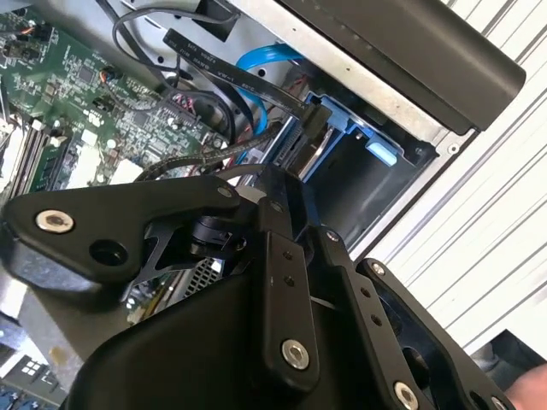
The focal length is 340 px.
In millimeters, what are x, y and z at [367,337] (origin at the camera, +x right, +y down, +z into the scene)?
(21, 30, 76)

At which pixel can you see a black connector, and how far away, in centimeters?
[313,120], 14.1 centimeters

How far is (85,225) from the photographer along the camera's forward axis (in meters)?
0.073

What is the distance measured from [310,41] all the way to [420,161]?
79 millimetres

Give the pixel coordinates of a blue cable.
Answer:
(260,56)

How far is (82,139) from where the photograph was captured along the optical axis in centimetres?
33.0

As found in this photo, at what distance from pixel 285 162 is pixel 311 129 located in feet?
0.148

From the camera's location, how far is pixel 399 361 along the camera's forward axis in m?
0.073

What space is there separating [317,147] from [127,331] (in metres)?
0.139

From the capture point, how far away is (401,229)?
35.2cm

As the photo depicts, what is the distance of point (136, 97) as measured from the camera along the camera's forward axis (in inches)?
12.21

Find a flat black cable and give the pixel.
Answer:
(225,72)

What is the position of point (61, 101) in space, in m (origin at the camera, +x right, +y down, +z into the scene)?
(-0.200, -0.097, 0.317)

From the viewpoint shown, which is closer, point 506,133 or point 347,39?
point 347,39

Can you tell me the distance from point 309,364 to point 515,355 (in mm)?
781

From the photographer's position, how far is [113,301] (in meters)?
0.070

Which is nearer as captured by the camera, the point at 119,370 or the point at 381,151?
the point at 119,370

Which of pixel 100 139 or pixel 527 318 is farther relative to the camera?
pixel 527 318

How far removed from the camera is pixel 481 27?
0.267 m

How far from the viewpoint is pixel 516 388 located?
57.0 centimetres
